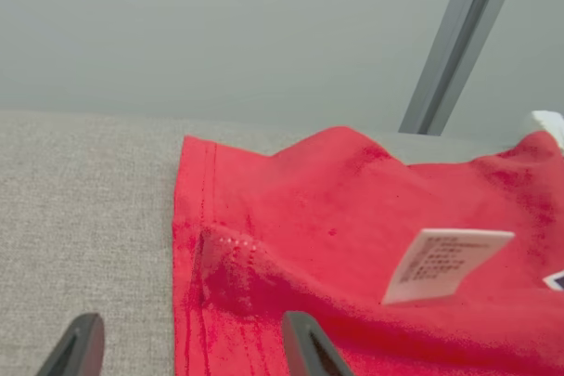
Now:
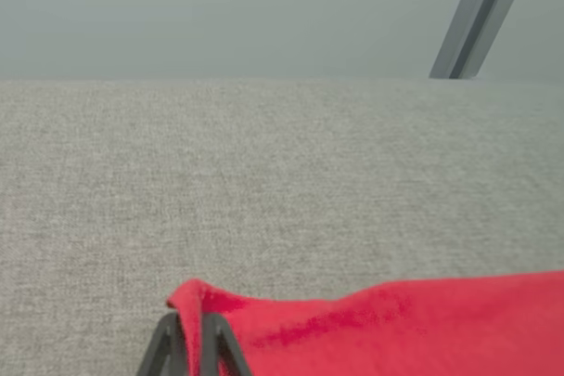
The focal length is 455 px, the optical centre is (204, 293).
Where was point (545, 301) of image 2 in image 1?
[384, 264]
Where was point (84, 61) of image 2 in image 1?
[100, 103]
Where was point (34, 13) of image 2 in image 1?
[61, 61]
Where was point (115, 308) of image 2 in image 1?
[88, 248]
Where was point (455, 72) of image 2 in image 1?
[423, 128]
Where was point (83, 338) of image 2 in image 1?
[64, 262]
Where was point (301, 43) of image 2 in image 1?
[285, 97]
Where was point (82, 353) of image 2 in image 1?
[62, 270]
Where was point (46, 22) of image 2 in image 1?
[70, 69]
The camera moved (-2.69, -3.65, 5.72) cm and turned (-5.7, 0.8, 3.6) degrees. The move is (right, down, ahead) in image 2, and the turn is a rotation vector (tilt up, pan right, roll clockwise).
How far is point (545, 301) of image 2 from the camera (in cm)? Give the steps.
In image 1: (384, 264)
Lens distortion: too large to triangulate
Estimated depth ~ 12.4 cm
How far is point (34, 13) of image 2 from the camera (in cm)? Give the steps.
In image 1: (61, 61)
Lens distortion: too large to triangulate
Estimated depth ~ 41.8 cm
